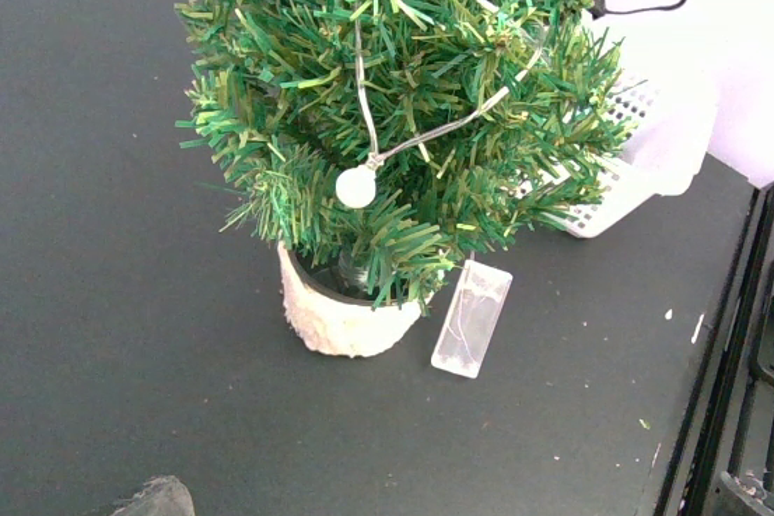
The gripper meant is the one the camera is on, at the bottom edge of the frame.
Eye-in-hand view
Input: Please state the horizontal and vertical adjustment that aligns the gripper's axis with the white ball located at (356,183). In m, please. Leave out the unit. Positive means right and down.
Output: -0.04, -0.03
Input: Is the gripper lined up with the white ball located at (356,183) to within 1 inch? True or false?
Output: false
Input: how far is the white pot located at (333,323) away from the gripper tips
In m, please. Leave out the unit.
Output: 0.24
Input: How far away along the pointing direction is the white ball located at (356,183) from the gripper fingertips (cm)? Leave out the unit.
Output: 14
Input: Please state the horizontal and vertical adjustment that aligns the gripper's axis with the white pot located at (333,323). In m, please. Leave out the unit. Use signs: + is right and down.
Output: -0.07, 0.07
